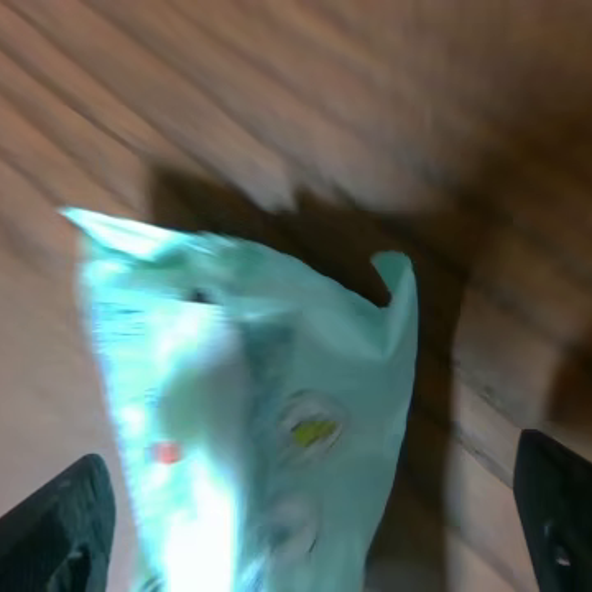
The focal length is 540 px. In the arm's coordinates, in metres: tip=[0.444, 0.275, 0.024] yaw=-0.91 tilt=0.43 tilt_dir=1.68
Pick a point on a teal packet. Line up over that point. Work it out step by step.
Teal packet: at (257, 362)
Going straight down, the gripper lands at: (296, 489)
Offset right in the picture ≈ -0.005 m
Offset up in the picture ≈ 0.024 m
Picture right, in the arm's axes = (cos(yaw), sin(yaw)) = (cos(-0.91), sin(-0.91)) = (0.614, -0.790)
Picture up, in the arm's axes = (-sin(yaw), cos(yaw)) = (0.790, 0.614)
Move = offset right * picture right + offset up * picture up = -0.005 * (0.614, -0.790) + 0.024 * (0.790, 0.614) = (0.016, 0.019) m
New position = tip + move = (0.444, 0.275) + (0.016, 0.019) = (0.460, 0.294) m
Distance to move = sqrt(0.016^2 + 0.019^2) = 0.025 m
Lined up before moving (within 0.02 m)? 0.025 >= 0.02, so no
